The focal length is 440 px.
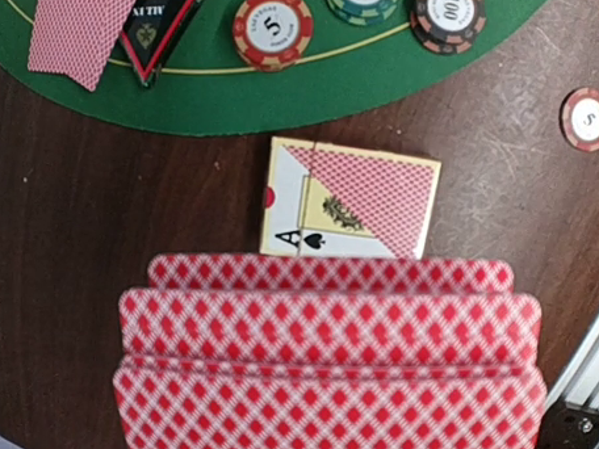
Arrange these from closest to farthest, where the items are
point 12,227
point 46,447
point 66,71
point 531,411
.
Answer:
point 531,411, point 66,71, point 12,227, point 46,447

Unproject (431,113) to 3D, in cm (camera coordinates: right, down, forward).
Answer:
(7.4, -6.3, 23.7)

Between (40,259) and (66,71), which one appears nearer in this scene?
(66,71)

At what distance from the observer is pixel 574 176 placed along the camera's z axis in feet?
0.788

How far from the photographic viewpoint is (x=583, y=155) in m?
0.236

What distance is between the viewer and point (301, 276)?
7.0 centimetres

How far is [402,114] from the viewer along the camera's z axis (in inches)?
9.40

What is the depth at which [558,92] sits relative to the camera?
227 mm

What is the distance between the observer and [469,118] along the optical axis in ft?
0.776

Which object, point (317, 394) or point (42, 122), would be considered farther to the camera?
point (42, 122)

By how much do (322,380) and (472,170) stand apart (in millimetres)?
219

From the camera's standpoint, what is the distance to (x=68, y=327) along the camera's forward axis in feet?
0.960

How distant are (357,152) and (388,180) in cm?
2.2

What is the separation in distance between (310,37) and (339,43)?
16 millimetres

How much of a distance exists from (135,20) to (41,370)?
0.276 metres

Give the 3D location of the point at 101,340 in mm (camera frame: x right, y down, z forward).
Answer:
(-145, 83, 294)

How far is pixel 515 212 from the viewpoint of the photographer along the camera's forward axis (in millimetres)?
250
